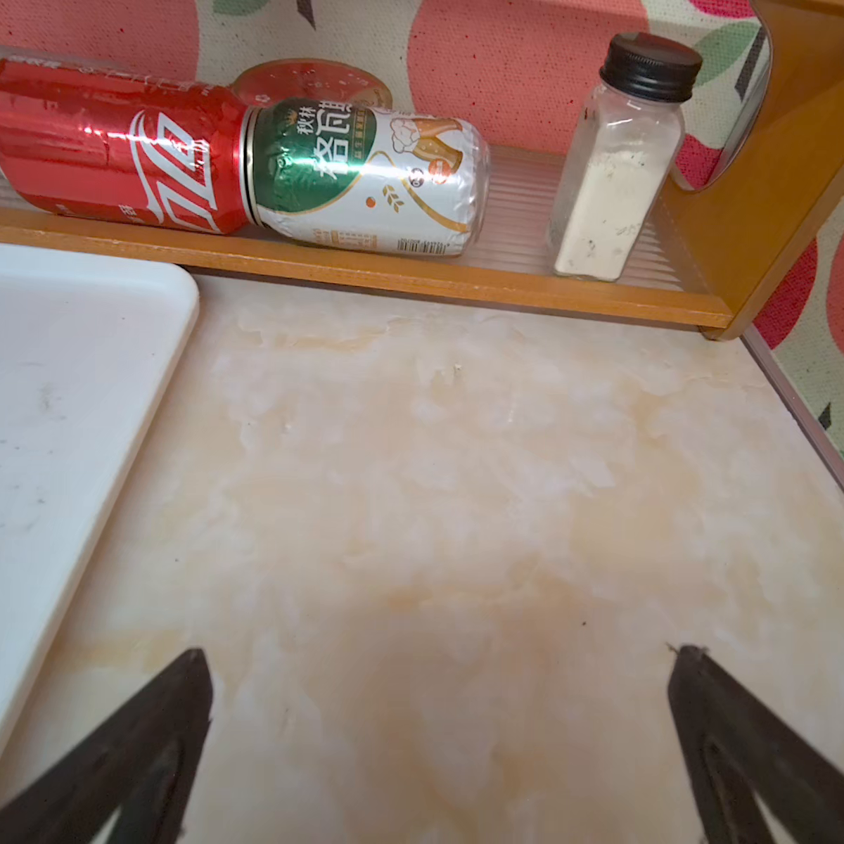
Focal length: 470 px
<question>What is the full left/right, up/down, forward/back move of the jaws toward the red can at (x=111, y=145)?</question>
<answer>156 mm left, then 92 mm up, then 187 mm forward.</answer>
